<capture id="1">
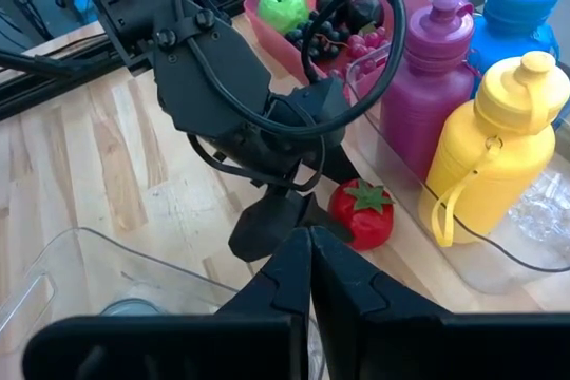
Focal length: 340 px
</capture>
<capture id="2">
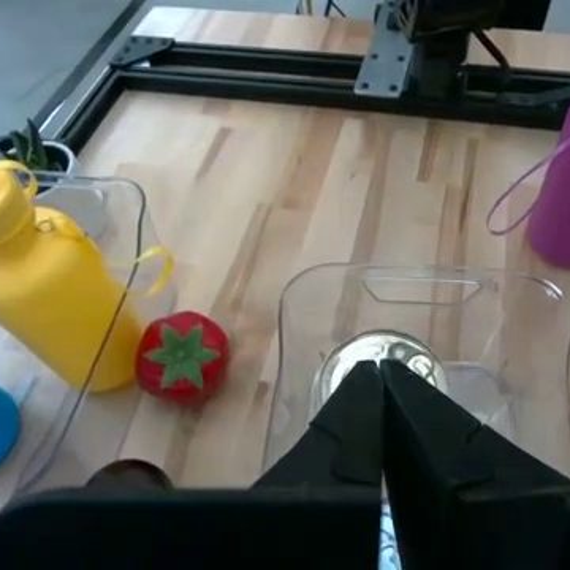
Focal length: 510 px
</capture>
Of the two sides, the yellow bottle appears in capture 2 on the left.
